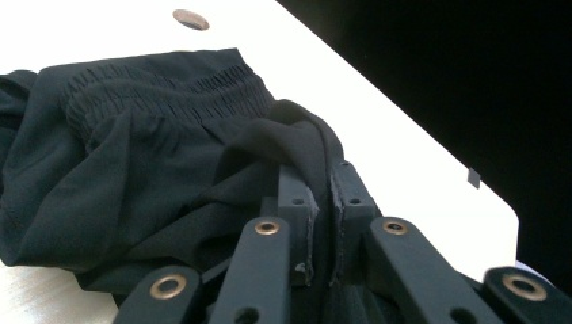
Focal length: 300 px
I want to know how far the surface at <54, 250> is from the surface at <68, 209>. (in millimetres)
17
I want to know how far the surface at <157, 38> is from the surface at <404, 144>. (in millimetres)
366
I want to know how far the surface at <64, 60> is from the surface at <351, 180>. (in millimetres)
296
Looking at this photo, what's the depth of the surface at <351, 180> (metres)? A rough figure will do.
0.09
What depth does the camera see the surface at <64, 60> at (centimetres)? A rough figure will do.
26
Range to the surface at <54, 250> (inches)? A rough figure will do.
5
